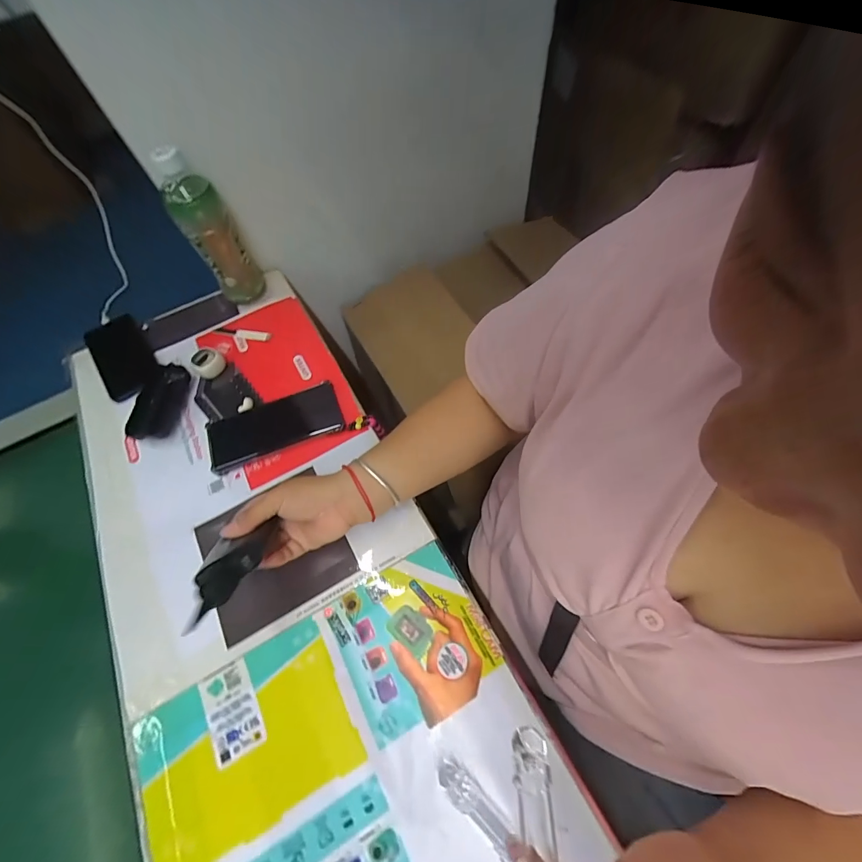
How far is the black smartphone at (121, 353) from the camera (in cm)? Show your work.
Opposite edges: (103, 324), (138, 393)
Real size parallel to the image plane ≈ 11.3 cm
Size in pixels = √((138 − 103)² + (393 − 324)²) = 77 px
Focal length ≈ 390 px
Distance from the camera = focal length × real size / size in pixels = 390 × 11.3 / 77 = 57.2 cm
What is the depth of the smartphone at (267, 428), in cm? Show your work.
Opposite edges: (209, 453), (339, 404)
Real size parallel to the image plane ≈ 17.5 cm
Size in pixels = √((339 − 209)² + (453 − 404)²) = 139 px
Distance from the camera = focal length × real size / size in pixels = 390 × 17.5 / 139 = 49.1 cm
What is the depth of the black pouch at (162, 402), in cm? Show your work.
Opposite edges: (173, 363), (140, 440)
Real size parallel to the image plane ≈ 11.2 cm
Size in pixels = √((173 − 140)² + (440 − 363)²) = 84 px
Distance from the camera = focal length × real size / size in pixels = 390 × 11.2 / 84 = 52.0 cm
